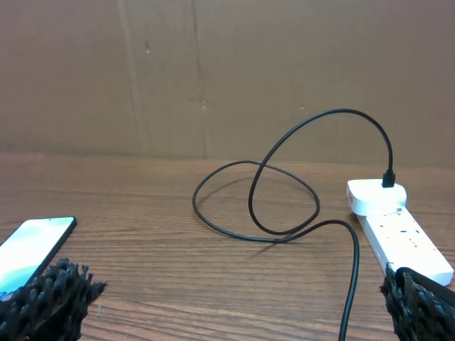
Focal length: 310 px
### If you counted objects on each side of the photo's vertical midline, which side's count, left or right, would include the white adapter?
right

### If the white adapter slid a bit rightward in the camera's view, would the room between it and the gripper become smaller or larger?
larger

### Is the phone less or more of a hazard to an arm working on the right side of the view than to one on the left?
less

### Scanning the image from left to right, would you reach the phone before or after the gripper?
before

